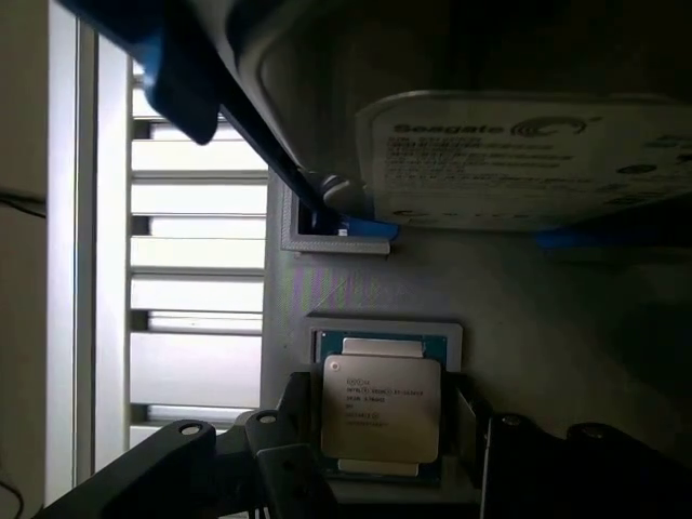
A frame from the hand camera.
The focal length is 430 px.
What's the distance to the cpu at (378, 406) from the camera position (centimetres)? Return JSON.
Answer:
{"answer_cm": 14.7}
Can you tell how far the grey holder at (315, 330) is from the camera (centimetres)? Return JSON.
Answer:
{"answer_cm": 15.4}
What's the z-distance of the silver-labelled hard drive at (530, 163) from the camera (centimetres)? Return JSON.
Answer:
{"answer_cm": 6.4}
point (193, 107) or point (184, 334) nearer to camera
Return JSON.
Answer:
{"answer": "point (193, 107)"}
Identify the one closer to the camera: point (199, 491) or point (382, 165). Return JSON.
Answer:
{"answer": "point (382, 165)"}
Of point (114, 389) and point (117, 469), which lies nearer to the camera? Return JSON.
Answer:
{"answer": "point (117, 469)"}
